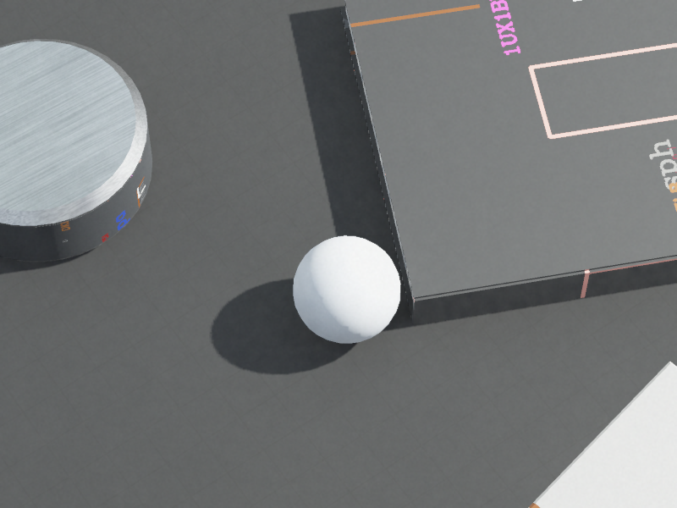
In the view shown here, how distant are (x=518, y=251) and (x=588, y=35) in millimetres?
104

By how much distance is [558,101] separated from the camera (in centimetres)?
86.3

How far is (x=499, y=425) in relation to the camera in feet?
2.675

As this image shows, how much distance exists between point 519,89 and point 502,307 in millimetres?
90

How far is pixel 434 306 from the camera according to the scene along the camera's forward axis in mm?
826

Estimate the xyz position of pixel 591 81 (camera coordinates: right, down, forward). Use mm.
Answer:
(99, -67, 868)

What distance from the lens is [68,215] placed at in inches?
32.39

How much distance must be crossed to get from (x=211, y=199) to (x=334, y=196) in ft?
0.158

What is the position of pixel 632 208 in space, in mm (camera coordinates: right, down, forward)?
(111, -17, 839)

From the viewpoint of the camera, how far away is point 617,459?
0.572 m

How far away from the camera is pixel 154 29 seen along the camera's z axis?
2.969 feet

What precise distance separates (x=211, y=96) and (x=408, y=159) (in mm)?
91

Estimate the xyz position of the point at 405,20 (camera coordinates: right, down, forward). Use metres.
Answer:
(0.027, -0.093, 0.882)

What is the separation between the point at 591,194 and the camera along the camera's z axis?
842 millimetres

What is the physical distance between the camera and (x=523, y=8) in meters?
0.886

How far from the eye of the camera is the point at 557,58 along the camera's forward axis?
34.38 inches

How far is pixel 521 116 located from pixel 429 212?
57 millimetres

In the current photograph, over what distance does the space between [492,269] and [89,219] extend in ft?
0.498
